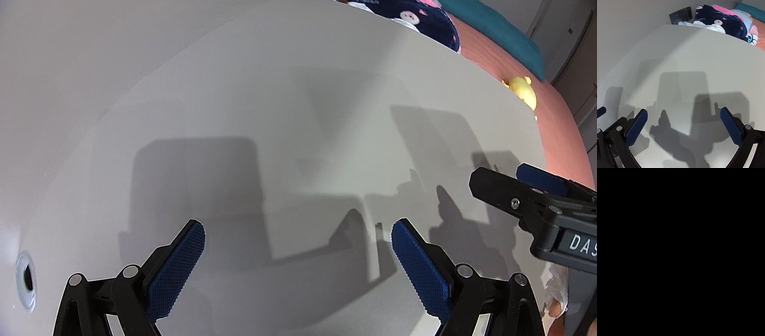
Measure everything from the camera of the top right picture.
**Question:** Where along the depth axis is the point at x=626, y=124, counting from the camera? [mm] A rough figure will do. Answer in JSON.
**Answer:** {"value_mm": 70}

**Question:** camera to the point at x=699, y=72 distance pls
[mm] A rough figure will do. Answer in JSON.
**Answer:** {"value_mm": 173}

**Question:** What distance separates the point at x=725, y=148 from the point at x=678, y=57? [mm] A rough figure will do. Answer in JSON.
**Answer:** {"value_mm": 211}

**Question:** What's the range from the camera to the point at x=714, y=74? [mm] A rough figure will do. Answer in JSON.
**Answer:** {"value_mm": 163}

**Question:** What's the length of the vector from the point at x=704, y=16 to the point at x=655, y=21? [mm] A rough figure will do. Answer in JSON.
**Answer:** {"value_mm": 263}

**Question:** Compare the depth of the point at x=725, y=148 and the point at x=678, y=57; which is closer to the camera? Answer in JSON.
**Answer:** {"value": "point at x=725, y=148"}

